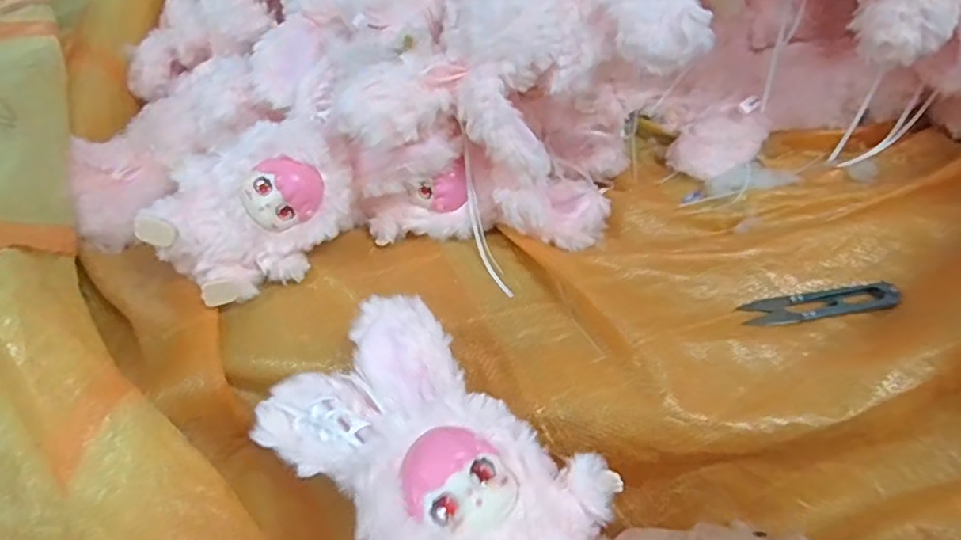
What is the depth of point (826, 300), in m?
0.413
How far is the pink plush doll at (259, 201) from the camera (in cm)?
45.9
